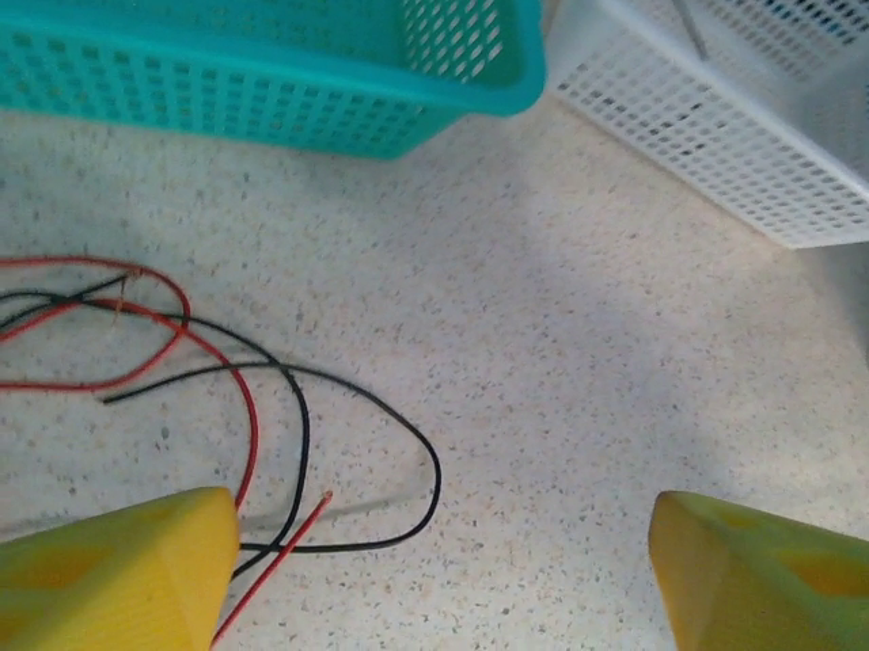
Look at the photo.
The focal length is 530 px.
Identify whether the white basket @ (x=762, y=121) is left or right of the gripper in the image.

For the white basket @ (x=762, y=121), it's right.

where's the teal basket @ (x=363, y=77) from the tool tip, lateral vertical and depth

Estimate: 1.3 inches to the left, 2.6 inches up and 6.4 inches forward.

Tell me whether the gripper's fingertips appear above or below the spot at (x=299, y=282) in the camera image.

The gripper's fingertips appear below the spot at (x=299, y=282) in the camera image.

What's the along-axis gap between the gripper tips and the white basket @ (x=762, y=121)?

The white basket @ (x=762, y=121) is 10.7 inches ahead.

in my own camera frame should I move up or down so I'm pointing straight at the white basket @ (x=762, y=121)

Looks like up.

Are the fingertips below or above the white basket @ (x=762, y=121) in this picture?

In the picture, the fingertips are below the white basket @ (x=762, y=121).

